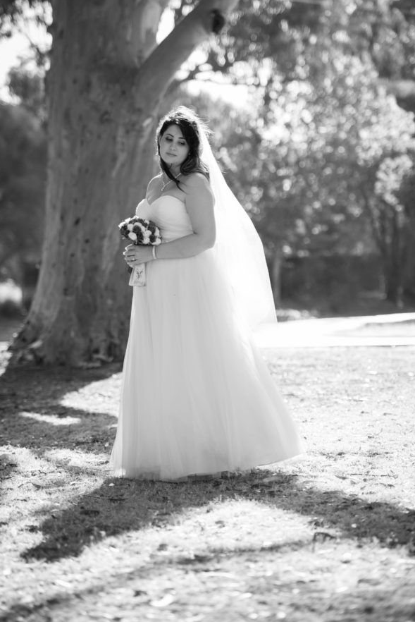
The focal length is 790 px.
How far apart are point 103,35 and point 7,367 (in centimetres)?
458

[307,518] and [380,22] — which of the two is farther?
[380,22]

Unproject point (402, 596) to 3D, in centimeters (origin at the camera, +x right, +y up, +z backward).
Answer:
(74, -108, -300)

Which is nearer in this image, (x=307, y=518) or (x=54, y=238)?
(x=307, y=518)

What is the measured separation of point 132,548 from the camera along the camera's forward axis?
12.2ft

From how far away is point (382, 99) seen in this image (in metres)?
28.6

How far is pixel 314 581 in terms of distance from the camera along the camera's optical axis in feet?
10.5

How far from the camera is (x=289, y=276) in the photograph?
3231cm

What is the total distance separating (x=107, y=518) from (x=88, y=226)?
672 centimetres

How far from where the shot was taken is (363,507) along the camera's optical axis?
4.22 m

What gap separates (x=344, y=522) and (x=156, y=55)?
25.5 ft

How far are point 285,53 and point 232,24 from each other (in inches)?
55.1

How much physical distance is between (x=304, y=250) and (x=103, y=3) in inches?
916

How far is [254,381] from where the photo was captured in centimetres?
508

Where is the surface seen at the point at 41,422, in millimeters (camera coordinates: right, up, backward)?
(-1544, -1042, -7398)

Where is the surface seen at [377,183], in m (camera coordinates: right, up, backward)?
(6.18, 4.66, -28.72)

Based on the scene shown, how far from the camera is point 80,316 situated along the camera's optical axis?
10522mm

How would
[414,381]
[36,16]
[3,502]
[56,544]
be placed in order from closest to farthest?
[56,544] < [3,502] < [414,381] < [36,16]

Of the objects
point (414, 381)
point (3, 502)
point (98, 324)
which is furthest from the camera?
point (98, 324)

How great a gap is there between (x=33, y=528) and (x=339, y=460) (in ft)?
7.22

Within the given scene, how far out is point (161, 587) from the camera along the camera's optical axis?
10.5 ft

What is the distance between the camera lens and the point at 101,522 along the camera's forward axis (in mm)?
4129

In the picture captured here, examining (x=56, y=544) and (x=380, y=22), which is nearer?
(x=56, y=544)
